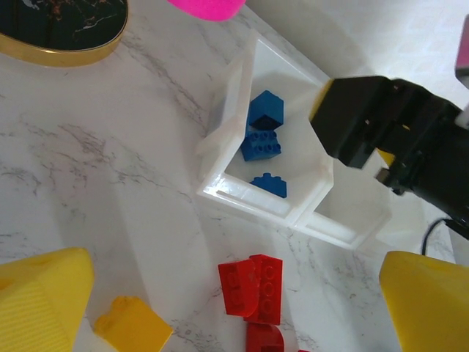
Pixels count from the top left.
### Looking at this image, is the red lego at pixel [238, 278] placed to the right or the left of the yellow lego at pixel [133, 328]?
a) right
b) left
a)

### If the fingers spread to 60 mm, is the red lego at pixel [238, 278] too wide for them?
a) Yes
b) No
b)

